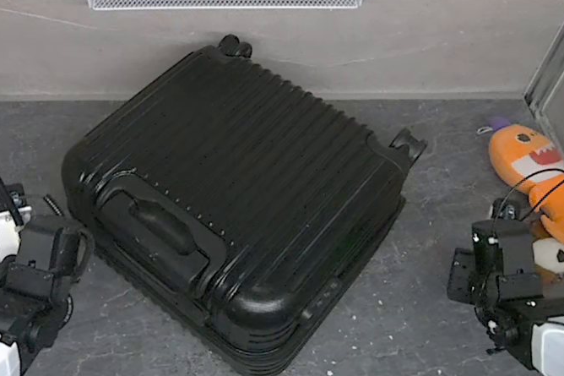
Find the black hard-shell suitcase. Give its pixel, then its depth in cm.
(228, 195), 80.8 cm
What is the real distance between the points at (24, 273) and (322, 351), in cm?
47.9
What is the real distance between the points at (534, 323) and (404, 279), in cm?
35.9
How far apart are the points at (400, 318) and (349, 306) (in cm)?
7.9
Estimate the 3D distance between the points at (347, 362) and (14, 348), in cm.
52.6
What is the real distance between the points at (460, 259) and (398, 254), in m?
0.191
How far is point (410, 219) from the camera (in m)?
1.055
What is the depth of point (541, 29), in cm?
113.9
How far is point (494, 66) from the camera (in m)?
1.207
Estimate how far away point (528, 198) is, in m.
1.033
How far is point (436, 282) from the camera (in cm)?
98.2
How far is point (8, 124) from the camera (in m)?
1.200
